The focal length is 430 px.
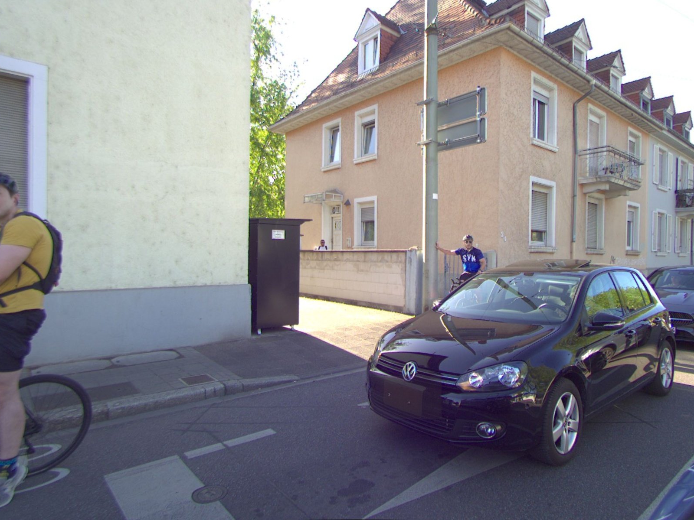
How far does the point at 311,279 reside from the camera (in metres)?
13.2

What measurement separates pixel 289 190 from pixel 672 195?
1983 centimetres

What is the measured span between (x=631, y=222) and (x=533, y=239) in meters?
8.26

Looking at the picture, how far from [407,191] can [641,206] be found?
12.2 meters

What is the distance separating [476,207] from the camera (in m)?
12.6

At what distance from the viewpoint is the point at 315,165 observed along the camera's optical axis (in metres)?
19.1

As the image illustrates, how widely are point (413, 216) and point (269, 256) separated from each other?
8.08m

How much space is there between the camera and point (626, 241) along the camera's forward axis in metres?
18.1

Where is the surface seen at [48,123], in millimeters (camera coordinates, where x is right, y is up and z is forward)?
(-3771, 1657, 5502)

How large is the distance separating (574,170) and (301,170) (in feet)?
37.2

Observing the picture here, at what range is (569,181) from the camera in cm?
1462

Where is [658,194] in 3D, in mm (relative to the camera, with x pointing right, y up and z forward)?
(15207, 3065, 20677)

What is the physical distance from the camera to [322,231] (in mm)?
18653

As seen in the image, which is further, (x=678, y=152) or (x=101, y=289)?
(x=678, y=152)

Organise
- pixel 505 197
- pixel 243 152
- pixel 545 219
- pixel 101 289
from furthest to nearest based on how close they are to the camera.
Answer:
pixel 545 219 > pixel 505 197 > pixel 243 152 > pixel 101 289

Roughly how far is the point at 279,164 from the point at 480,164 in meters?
20.1

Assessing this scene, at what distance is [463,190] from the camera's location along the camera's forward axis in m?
13.0

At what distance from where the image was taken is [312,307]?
1075cm

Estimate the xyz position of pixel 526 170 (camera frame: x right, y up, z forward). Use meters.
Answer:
(5.42, 2.58, 12.85)

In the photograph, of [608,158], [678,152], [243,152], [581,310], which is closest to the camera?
[581,310]

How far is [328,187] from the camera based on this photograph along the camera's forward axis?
18337mm

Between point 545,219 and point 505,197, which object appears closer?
point 505,197

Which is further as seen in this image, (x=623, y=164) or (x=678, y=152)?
(x=678, y=152)
